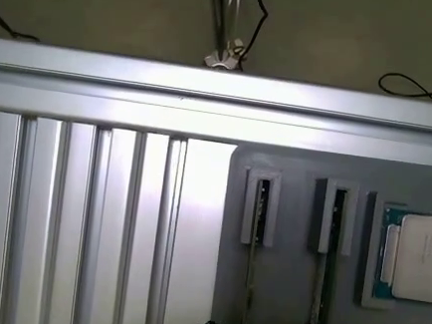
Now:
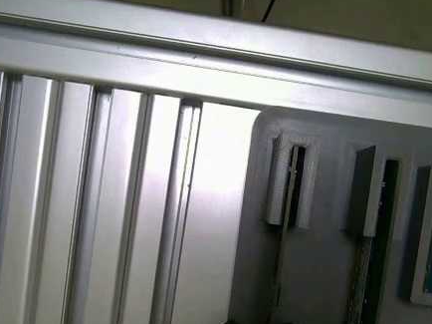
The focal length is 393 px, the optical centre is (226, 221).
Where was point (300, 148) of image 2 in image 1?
[264, 181]
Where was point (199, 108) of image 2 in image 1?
[185, 142]
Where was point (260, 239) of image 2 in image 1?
[235, 255]
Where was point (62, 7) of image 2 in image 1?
[70, 60]
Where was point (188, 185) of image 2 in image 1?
[177, 207]
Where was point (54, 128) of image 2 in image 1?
[63, 161]
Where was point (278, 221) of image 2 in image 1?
[248, 241]
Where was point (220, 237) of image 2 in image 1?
[203, 253]
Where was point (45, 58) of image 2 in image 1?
[55, 103]
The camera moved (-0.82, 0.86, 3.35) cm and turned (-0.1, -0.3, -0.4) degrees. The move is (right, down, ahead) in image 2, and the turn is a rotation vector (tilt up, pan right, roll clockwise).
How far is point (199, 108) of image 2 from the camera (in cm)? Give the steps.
Same point in image 1: (185, 142)
Lens distortion: small
Without the rotation = (185, 142) rotated by (0.1, 0.3, 0.4) degrees = (188, 141)
Shift in y = 141 − 108 = 33 px
Pixels from centre = 141 − 221 = -80 px
Depth = (focal length × move down − pixels from centre × move ahead) ÷ shift = (393 × 0.86 − (-80) × 3.35) ÷ 33 = (337.98 − (-268)) ÷ 33 = 605.98 ÷ 33 = 18.4 cm
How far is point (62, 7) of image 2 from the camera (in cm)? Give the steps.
Same point in image 1: (70, 60)
Lens distortion: small
Without the rotation = (70, 60) rotated by (0.1, 0.3, 0.4) degrees = (73, 58)
Shift in y = 58 − 7 = 51 px
Pixels from centre = 58 − 221 = -163 px
Depth = (focal length × move down − pixels from centre × move ahead) ÷ shift = (393 × 0.86 − (-163) × 3.35) ÷ 51 = (337.98 − (-546.05)) ÷ 51 = 884.03 ÷ 51 = 17.3 cm
